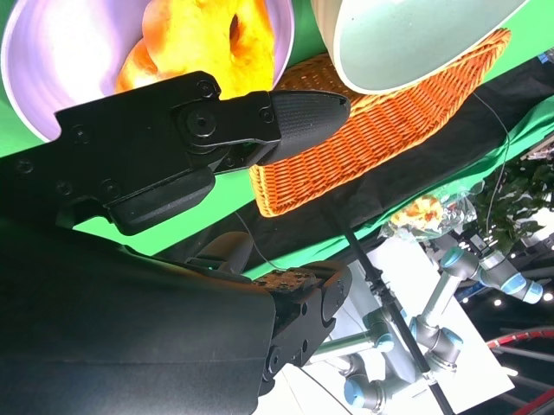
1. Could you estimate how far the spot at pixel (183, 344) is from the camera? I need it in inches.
Depth: 2.3 in.
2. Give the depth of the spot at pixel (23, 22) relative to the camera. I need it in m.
It's about 0.172 m away.
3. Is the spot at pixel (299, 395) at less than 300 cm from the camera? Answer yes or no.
Yes.
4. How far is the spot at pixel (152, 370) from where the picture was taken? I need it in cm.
It's about 5.5 cm away.
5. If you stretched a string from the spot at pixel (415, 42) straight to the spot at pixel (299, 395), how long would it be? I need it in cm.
It comes to 179.7 cm.
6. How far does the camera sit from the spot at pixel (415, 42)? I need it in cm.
About 28.2 cm from the camera.
